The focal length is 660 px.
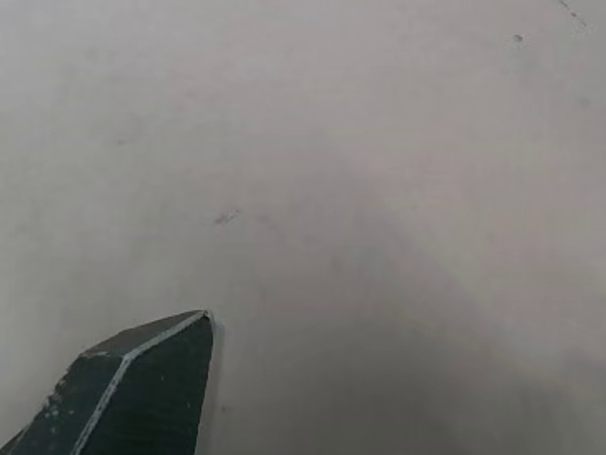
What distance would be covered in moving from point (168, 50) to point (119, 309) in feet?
0.21

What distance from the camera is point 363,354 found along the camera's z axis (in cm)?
10.5

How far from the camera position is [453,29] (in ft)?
0.51

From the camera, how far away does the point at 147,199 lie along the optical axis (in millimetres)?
125

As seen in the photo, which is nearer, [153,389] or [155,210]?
[153,389]

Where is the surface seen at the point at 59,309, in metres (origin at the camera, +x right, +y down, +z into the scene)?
(-0.040, 0.014, 0.112)

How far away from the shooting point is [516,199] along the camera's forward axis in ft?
0.41

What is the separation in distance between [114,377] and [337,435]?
3.9 centimetres

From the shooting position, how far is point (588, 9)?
0.16 m

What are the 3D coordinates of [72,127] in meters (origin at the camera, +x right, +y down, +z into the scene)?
(-0.045, -0.019, 0.137)

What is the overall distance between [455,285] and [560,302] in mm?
18

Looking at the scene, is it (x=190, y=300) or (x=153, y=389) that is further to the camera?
(x=190, y=300)

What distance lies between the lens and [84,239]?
4.74 inches

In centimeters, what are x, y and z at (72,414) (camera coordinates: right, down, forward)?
(-2.3, 1.9, 6.8)

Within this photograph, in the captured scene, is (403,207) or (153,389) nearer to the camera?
(153,389)

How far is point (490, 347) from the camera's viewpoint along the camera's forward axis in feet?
0.34

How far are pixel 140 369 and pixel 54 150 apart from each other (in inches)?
2.82

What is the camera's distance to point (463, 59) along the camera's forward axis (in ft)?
0.49

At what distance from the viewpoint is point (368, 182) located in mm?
127

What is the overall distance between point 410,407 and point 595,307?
0.04 metres

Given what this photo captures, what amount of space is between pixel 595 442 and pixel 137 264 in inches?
3.18
